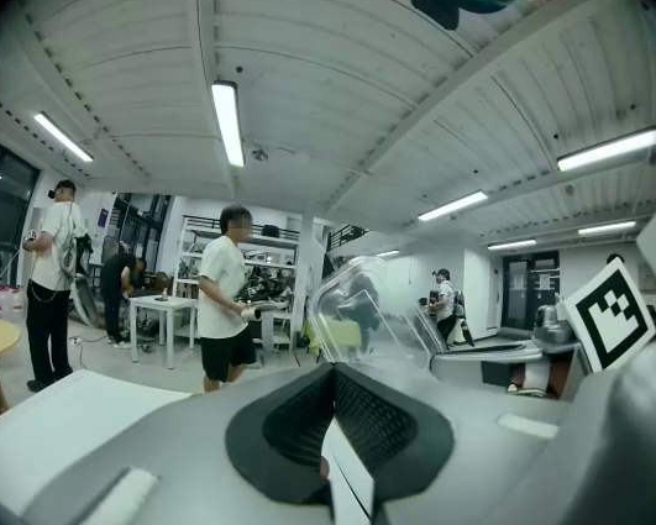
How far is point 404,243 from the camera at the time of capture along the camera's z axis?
5398 millimetres

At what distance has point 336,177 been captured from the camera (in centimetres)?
287.6

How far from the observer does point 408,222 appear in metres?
4.311

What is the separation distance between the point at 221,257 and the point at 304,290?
2410mm

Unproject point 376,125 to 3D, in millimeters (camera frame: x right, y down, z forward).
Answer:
(507, -1500, 1752)

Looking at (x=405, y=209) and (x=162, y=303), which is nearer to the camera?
(x=162, y=303)

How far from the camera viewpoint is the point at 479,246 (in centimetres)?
419.7

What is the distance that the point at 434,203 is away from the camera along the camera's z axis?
312.2cm

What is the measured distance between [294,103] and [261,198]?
2243mm

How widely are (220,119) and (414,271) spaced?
5524 millimetres

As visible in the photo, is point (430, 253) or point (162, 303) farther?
point (430, 253)

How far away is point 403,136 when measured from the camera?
64.44 inches

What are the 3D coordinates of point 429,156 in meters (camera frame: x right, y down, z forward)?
(1.273, -1.377, 2.036)

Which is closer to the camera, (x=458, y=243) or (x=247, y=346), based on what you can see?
(x=247, y=346)

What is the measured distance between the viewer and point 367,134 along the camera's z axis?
190.2 centimetres

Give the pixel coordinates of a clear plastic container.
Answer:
(365, 313)

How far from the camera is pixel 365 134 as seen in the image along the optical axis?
1.905m

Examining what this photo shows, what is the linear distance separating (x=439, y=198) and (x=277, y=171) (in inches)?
110.53
